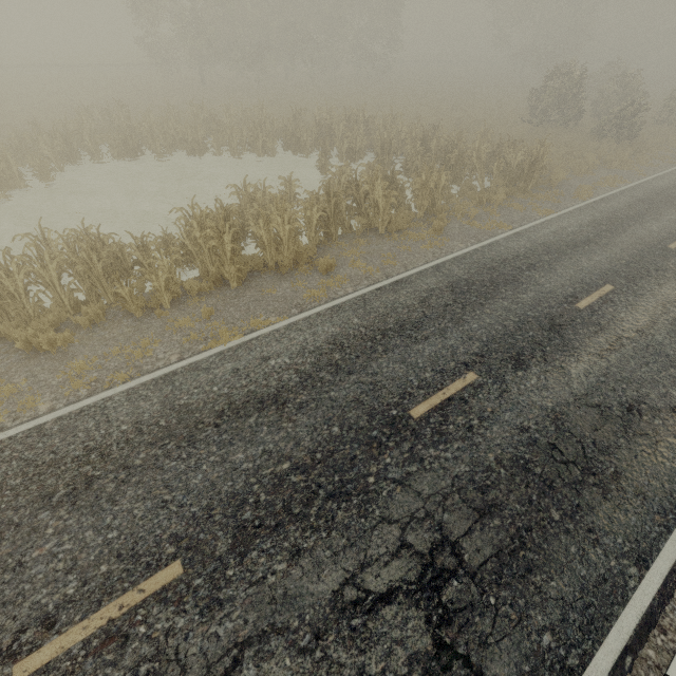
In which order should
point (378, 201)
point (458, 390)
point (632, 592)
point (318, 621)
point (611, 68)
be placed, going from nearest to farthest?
point (318, 621), point (632, 592), point (458, 390), point (378, 201), point (611, 68)

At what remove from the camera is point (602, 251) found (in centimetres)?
1082

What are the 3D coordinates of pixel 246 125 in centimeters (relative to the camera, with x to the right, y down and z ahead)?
(-565, -1316, 2091)

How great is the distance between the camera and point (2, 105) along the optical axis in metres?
23.5

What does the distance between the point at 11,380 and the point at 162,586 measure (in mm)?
5525

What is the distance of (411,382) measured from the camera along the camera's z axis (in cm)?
667

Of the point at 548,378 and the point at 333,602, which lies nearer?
the point at 333,602

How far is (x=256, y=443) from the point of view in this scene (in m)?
5.64

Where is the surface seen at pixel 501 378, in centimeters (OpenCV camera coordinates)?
(329, 82, 682)

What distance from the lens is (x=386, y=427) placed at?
5922mm

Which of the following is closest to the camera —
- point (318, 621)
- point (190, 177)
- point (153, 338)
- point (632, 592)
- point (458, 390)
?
point (318, 621)

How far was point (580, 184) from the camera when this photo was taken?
1584 cm

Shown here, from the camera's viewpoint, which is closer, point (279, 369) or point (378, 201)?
point (279, 369)

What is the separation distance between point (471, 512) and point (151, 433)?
5281 mm

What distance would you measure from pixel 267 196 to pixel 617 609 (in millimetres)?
13503

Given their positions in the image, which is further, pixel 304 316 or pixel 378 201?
pixel 378 201

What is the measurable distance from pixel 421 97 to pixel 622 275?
97.0 feet

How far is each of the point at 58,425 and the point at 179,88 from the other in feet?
110

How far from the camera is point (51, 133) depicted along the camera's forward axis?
16.5m

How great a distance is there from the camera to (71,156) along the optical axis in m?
16.5

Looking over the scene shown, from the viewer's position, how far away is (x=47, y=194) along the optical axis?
1496cm
